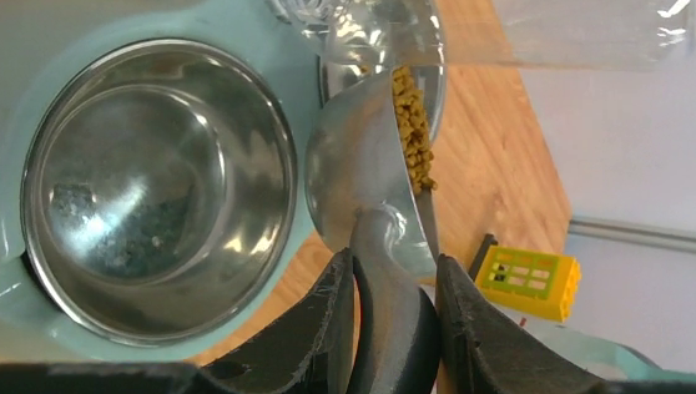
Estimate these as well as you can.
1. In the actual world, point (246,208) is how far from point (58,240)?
8.1cm.
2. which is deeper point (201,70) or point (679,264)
Point (679,264).
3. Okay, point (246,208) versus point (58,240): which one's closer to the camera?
Point (58,240).
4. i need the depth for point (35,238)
17.9cm.
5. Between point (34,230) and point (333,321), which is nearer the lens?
Point (333,321).
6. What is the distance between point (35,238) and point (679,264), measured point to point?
96.6cm.
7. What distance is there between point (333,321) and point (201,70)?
15.8cm.
